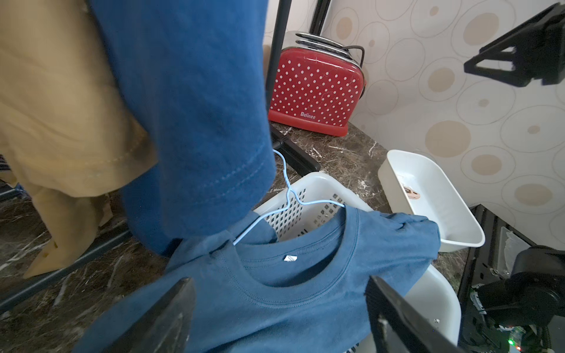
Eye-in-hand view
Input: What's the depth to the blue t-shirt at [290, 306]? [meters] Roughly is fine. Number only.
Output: 0.22
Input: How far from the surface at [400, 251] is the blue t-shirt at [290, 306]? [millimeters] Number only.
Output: 166
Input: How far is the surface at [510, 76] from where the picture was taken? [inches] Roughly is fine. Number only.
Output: 11
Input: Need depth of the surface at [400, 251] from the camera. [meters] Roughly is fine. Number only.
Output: 0.27
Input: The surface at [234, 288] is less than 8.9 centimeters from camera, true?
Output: no
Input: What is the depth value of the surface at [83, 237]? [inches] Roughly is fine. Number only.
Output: 8
